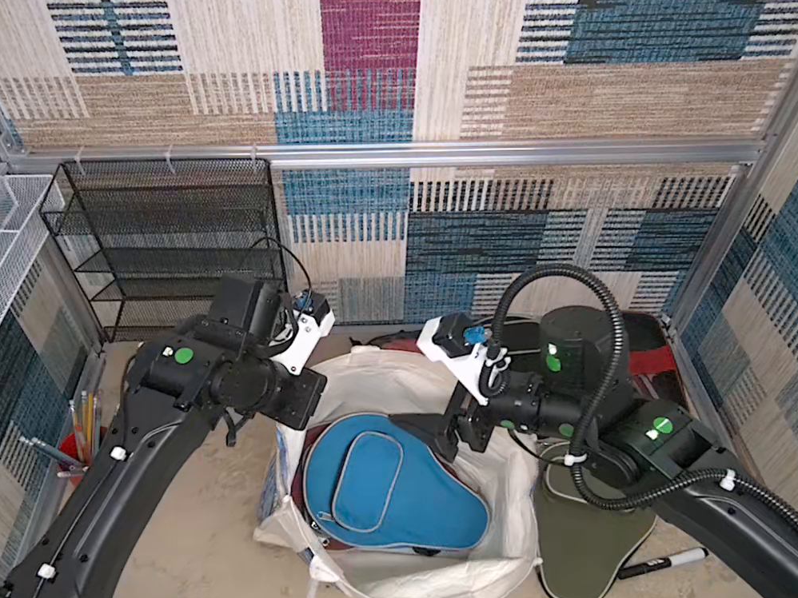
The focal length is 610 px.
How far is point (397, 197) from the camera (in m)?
1.049
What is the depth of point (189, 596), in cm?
89.2
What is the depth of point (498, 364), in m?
0.558
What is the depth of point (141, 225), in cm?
107.8
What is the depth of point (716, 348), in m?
1.141
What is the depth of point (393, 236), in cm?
110.8
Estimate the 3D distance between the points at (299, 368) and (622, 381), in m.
0.324
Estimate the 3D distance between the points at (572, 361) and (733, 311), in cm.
76.6
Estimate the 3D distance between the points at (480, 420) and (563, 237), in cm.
66.0
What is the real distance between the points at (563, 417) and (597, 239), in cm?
69.7
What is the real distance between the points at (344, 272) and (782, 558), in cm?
87.4
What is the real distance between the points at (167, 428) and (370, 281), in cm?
76.7
